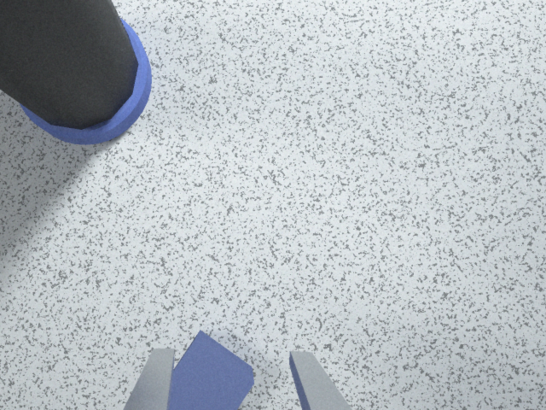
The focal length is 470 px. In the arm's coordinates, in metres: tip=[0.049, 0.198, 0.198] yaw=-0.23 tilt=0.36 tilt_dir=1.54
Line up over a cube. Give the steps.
Cube: pixel (210, 377)
Going straight down, the gripper lands at: (234, 307)
Offset right in the image ≈ -0.013 m
Offset up in the image ≈ -0.034 m
Image right, in the arm's axes = (cos(yaw), sin(yaw)) = (cos(-0.23), sin(-0.23)) = (0.974, -0.228)
Image up, in the arm's axes = (-sin(yaw), cos(yaw)) = (0.228, 0.974)
Move = offset right · image right + offset up · image up = -0.013 · (0.974, -0.228) + (-0.034) · (0.228, 0.974) = (-0.020, -0.030) m
Goal = tip + move = (0.049, 0.198) + (-0.020, -0.030) = (0.029, 0.168) m
Distance to move = √((-0.020)² + (-0.030)²) = 0.036 m
Lined up to begin with (within 0.02 m)? 0.036 ≥ 0.02, so no
